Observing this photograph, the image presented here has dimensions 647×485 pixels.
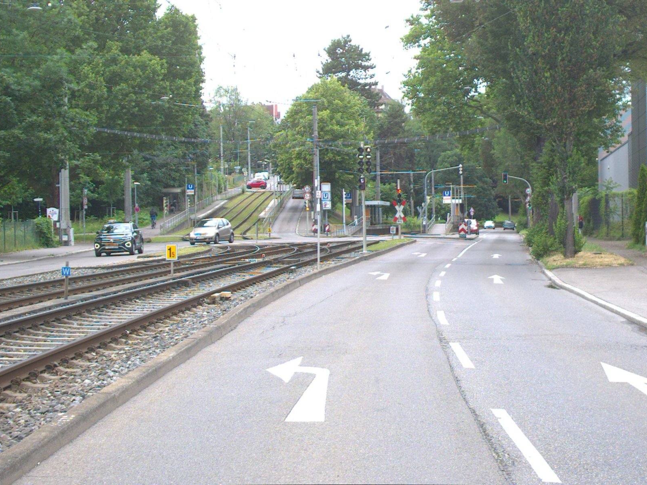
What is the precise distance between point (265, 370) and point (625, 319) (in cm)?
1037

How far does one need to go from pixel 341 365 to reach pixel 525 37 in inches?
1476

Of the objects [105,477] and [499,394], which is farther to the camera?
[499,394]

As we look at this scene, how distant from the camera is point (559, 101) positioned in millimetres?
42896

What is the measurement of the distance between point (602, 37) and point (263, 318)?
2369cm

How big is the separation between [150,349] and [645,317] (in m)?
9.68

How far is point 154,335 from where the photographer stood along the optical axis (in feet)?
59.0

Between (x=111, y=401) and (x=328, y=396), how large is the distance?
81.8 inches

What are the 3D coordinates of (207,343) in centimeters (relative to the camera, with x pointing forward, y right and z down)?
(1562, -131, 113)

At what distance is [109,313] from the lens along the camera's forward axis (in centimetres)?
2247

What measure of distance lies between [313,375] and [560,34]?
99.4 feet

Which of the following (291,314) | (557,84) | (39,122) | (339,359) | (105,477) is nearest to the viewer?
(105,477)

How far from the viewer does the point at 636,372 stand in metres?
14.1

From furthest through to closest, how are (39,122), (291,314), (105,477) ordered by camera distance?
(39,122) → (291,314) → (105,477)

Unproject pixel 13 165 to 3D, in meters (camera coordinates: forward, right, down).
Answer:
(63.02, -14.04, -3.44)

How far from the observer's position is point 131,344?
1695 centimetres

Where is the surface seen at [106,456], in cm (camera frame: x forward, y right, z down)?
(889, -139, 136)

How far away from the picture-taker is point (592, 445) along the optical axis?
367 inches

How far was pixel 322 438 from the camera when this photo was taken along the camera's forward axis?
945cm

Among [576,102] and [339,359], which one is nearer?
[339,359]

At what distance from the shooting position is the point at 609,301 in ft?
87.3

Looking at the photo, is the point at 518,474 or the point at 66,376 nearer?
the point at 518,474

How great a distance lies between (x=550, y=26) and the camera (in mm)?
41998
